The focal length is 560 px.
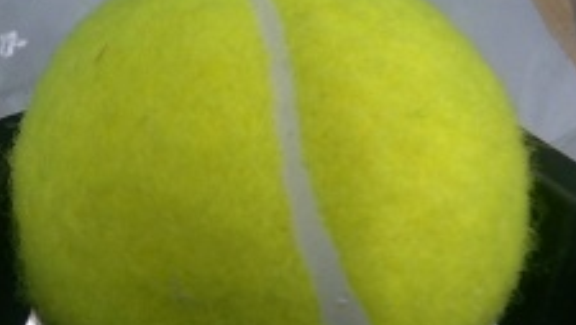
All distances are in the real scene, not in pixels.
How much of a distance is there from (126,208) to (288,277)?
0.060ft

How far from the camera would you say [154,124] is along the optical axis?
0.189 ft

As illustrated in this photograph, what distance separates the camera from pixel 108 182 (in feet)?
0.190

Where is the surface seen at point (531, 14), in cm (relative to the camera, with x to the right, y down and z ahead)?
(15.9, -9.9, 39.6)

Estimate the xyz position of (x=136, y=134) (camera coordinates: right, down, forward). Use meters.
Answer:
(-0.016, -0.003, 0.058)

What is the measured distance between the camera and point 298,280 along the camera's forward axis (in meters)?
0.058

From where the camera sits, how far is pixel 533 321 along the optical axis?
3.31 inches

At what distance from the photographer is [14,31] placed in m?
0.355

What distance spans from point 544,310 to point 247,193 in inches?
1.97

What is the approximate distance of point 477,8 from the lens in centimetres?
39.2

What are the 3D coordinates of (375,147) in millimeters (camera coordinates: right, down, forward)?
(9, -2, 60)

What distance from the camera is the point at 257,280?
0.187ft

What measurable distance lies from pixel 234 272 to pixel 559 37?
39.1 centimetres

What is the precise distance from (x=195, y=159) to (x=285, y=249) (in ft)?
0.042

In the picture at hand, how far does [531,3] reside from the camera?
399mm

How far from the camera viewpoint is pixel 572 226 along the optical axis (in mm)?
79
